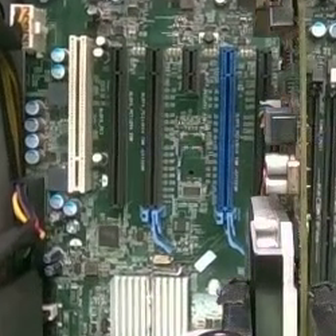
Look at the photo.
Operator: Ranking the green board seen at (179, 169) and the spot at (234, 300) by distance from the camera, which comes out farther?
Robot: the green board seen at (179, 169)
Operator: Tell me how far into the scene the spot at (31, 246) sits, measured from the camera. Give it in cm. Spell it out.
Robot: twenty-eight centimetres
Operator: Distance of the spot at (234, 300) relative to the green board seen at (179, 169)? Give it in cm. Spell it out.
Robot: seventeen centimetres
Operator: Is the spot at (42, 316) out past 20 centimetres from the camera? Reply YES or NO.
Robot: YES
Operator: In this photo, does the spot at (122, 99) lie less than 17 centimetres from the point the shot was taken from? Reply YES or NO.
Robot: NO
